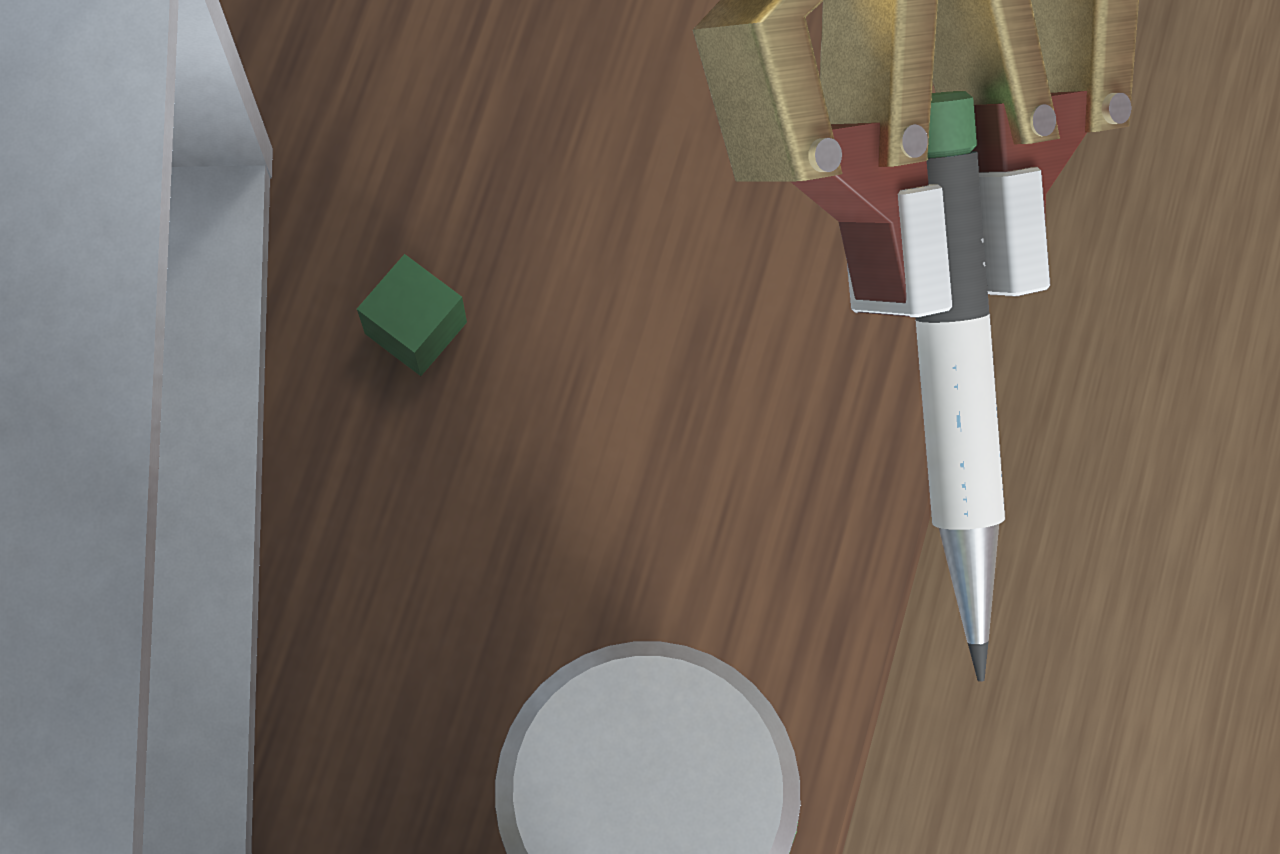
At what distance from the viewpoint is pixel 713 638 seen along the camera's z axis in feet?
1.94

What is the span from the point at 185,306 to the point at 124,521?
0.555 ft

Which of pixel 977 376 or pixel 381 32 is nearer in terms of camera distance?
pixel 977 376

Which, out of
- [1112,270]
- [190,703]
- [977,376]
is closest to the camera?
[977,376]

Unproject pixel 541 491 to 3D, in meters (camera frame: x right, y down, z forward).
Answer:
(-0.028, 0.018, 0.604)

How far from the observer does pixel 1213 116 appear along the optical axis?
1.50 metres

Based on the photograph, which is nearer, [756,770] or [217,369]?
[756,770]

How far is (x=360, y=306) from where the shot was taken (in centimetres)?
59.7

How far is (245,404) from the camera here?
600 mm

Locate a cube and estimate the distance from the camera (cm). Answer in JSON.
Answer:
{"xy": [412, 314], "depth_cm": 59.7}

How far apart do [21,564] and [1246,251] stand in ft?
3.85

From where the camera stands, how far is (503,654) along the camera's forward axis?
59.0 centimetres

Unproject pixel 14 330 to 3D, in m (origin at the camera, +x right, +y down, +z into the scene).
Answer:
(-0.135, -0.021, 0.462)

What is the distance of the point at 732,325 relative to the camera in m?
0.62

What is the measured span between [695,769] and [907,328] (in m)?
0.20

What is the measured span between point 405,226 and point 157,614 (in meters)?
0.13

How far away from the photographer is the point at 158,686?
577 mm

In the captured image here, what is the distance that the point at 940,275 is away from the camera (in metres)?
0.30
